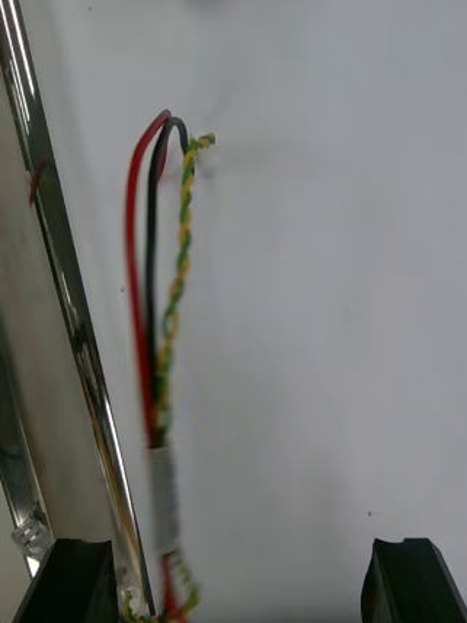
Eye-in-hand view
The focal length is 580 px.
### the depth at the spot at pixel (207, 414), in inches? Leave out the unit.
7.1

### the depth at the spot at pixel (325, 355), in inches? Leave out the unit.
6.7

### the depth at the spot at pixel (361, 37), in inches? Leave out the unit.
5.6

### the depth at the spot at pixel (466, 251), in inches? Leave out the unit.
6.1

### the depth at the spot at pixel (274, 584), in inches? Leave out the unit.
7.7

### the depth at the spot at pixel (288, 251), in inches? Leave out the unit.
6.4

